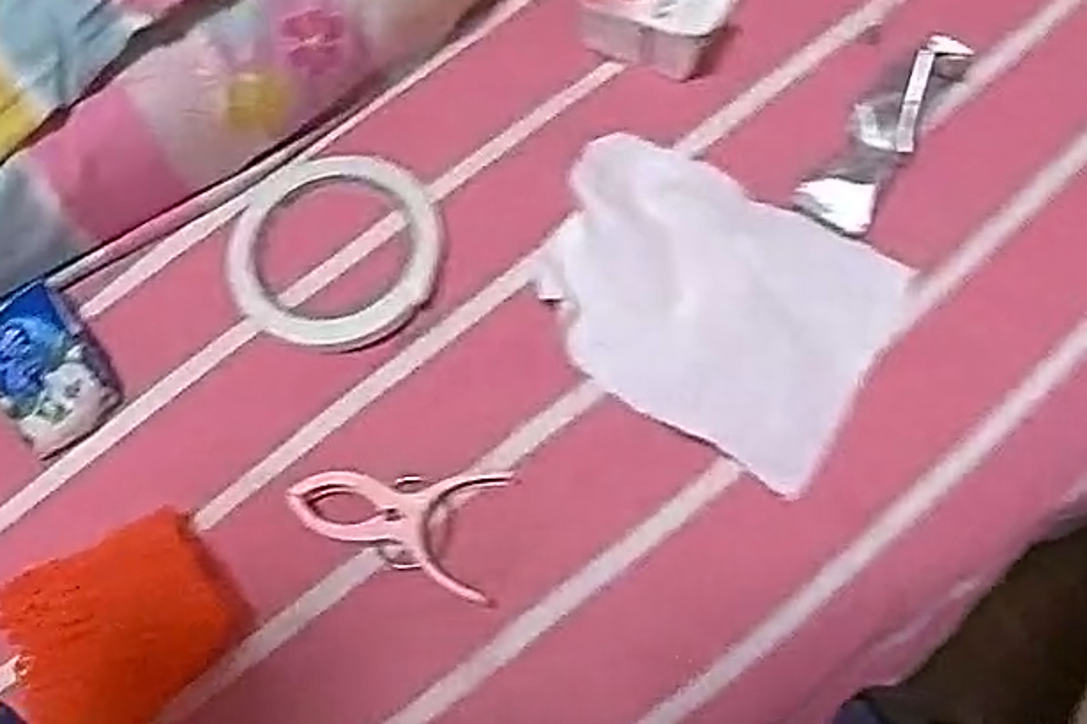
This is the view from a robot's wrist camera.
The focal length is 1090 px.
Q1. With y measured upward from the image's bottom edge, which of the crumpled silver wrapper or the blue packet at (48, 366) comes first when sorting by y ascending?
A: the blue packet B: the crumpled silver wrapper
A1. A

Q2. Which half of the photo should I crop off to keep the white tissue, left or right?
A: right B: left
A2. B

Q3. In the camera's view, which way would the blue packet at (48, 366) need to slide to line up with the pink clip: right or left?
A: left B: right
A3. B

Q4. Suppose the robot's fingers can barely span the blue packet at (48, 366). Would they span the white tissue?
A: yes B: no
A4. B

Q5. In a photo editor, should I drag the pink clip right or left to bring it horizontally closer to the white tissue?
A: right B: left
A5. A

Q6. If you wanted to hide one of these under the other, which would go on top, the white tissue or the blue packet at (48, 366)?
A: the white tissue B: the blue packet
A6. A

